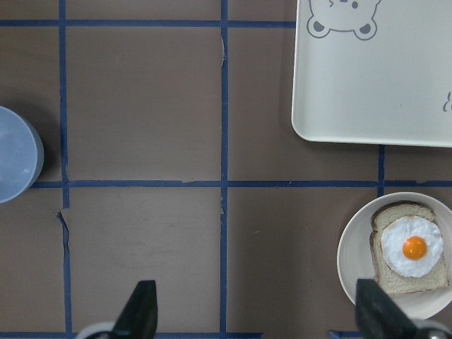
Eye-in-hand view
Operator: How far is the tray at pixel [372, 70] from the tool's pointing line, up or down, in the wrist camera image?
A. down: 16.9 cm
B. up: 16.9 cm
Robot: B. up: 16.9 cm
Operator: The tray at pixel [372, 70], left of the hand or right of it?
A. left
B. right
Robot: B. right
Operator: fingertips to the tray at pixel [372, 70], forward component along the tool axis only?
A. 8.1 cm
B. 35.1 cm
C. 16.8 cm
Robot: B. 35.1 cm
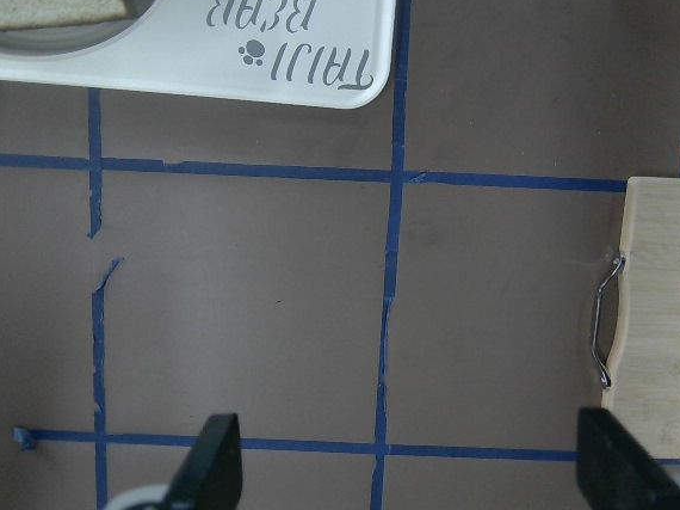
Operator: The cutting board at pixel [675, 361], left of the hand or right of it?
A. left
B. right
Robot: B. right
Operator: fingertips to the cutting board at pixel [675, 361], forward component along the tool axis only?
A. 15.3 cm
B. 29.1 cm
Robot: B. 29.1 cm
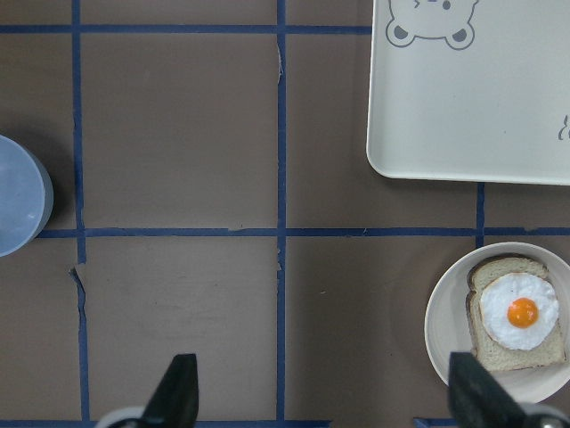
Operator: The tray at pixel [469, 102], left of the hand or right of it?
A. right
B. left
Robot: A. right
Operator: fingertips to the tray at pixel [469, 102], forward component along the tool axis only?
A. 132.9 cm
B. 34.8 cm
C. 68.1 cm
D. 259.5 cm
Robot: B. 34.8 cm
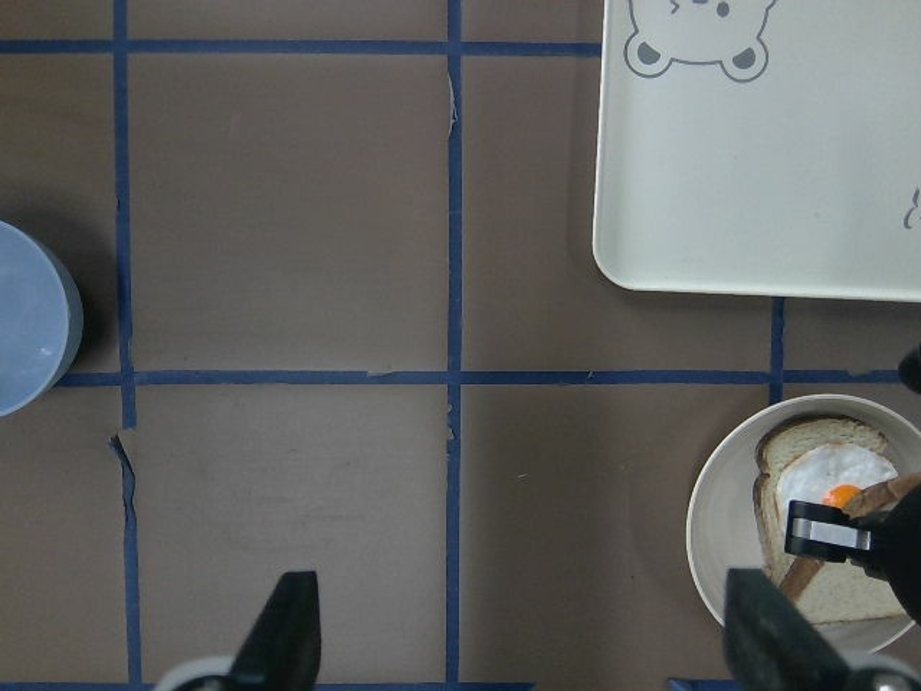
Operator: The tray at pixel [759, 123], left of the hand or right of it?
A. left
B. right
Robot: B. right
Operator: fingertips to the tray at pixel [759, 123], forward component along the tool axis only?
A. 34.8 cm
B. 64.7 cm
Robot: A. 34.8 cm
